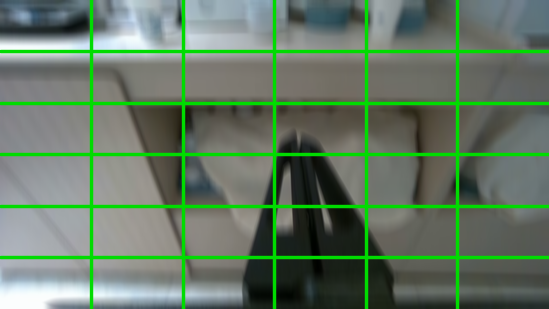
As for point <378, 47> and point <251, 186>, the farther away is point <251, 186>.
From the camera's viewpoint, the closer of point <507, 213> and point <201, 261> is point <507, 213>.
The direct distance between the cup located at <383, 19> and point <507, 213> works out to 725 millimeters.
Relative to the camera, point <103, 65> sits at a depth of 583 millimeters.
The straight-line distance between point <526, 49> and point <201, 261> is 1109 millimeters.
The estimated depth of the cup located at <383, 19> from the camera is 642 millimeters.
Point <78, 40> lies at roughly 674 millimeters from the camera.
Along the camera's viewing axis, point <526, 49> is 547 millimeters out.
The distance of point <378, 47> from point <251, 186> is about 535 millimeters.
